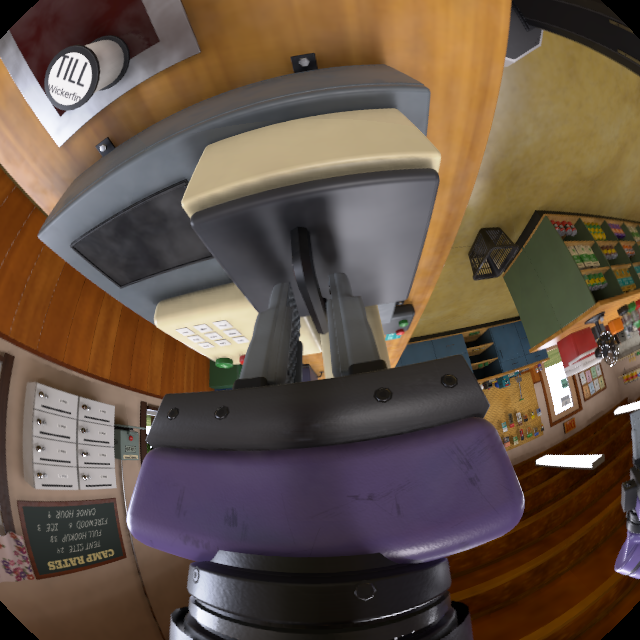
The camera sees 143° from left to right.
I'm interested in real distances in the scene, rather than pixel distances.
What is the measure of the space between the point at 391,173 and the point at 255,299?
0.118 meters

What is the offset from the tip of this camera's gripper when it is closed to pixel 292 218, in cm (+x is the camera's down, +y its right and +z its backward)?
(-3.3, -0.9, 4.2)

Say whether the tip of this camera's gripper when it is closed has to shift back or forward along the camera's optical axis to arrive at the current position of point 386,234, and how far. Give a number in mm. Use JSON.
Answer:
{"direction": "back", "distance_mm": 26}

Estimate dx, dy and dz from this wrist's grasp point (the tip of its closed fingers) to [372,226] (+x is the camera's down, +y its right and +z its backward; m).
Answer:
(-0.034, 0.030, 0.032)

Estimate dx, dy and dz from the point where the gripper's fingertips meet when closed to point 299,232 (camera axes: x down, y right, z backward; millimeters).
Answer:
(-28, -6, 38)

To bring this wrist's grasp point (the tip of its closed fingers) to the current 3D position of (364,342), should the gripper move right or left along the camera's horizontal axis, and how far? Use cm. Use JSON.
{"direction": "right", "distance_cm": 2.0}

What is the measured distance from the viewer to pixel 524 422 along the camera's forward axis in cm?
320.0

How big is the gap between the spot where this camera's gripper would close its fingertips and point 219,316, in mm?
160

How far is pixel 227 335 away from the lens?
0.319 meters

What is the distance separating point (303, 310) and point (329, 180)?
11.1 cm

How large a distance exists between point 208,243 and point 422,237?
0.376 feet

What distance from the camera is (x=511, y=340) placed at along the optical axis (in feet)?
10.815

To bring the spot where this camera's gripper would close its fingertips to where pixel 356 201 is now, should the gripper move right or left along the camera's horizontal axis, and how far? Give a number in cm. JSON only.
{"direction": "right", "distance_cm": 2.0}

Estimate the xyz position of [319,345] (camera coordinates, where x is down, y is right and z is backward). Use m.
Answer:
(0.039, -0.001, -0.395)

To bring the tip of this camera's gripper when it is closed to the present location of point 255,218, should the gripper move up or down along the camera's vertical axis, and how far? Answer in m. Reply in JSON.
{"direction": "up", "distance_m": 0.033}

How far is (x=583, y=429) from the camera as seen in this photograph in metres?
2.630

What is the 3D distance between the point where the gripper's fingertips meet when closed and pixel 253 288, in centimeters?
4.0

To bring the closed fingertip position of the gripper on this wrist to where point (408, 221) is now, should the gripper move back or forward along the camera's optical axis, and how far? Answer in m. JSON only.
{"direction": "back", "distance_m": 0.034}

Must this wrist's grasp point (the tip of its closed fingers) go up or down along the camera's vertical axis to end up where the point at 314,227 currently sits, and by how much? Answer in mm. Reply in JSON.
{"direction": "up", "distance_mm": 31}

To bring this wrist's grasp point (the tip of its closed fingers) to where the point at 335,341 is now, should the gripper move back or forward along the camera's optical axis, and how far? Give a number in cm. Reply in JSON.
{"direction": "back", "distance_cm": 5.7}
